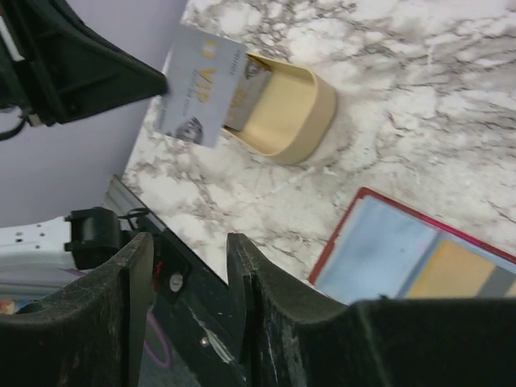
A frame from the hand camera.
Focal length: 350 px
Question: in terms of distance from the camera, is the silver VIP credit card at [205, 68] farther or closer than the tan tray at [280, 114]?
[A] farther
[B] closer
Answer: [B]

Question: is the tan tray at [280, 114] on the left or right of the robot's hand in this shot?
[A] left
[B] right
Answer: [B]

